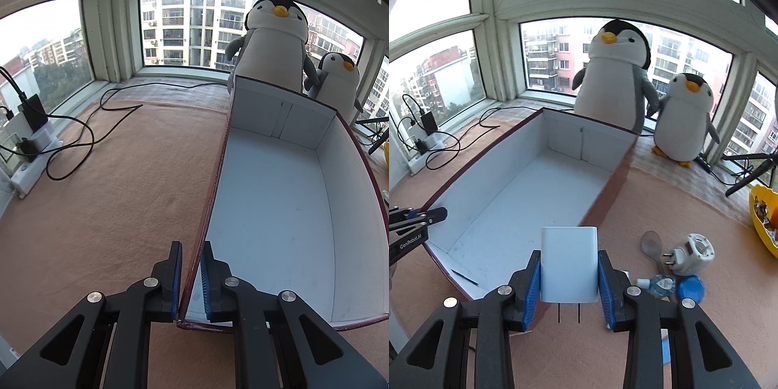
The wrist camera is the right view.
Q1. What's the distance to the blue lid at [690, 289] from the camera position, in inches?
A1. 8.3 in

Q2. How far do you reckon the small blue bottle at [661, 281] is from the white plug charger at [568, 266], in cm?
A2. 17.9 cm

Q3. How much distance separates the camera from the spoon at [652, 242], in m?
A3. 0.260 m

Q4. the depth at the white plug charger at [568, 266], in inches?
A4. 3.8 in

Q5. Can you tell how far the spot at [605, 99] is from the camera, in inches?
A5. 14.7 in

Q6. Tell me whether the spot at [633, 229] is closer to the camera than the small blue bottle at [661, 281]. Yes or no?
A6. no

